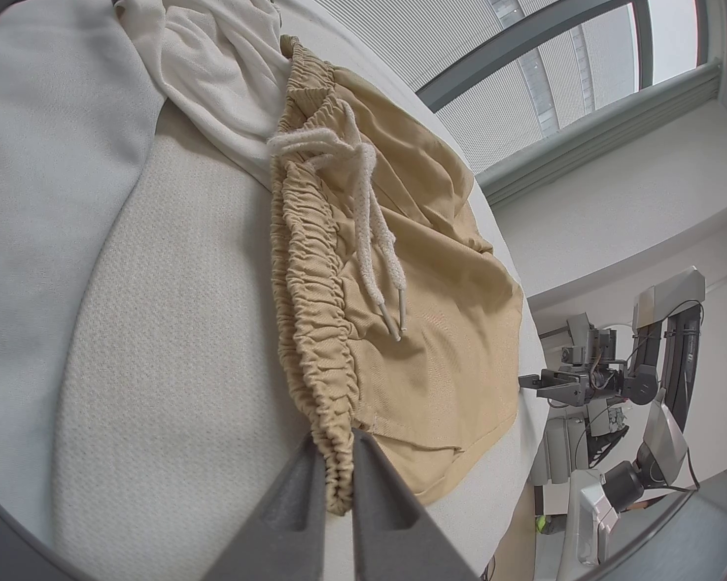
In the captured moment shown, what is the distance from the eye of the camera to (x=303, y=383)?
0.079m

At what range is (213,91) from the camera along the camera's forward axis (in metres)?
0.092

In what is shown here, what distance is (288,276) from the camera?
88 mm

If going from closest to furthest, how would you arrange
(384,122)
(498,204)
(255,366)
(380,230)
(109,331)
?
(109,331) < (255,366) < (380,230) < (384,122) < (498,204)

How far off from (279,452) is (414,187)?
0.626 feet

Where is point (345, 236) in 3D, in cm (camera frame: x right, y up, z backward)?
(-0.8, 2.5, -11.6)

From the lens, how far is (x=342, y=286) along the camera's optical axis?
104 millimetres

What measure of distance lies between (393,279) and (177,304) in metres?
0.095

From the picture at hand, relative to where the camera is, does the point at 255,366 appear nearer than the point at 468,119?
Yes

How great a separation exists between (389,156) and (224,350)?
15.7 cm

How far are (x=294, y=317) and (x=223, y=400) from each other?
1.47 inches

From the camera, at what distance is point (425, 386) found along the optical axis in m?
0.152

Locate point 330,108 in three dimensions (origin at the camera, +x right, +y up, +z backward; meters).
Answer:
(-0.014, 0.089, -0.108)

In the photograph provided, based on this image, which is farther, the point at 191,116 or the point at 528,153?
the point at 528,153

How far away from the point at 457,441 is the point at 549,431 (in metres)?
2.504

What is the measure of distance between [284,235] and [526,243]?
6.959 feet

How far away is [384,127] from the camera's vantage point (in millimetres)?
156

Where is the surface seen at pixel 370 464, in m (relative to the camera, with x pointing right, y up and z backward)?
(0.003, -0.050, -0.065)

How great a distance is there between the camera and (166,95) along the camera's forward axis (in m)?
0.073

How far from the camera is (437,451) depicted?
0.139 m

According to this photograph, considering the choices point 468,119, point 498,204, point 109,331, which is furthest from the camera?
point 498,204

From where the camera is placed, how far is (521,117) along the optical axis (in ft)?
4.141

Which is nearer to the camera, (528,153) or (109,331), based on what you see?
(109,331)
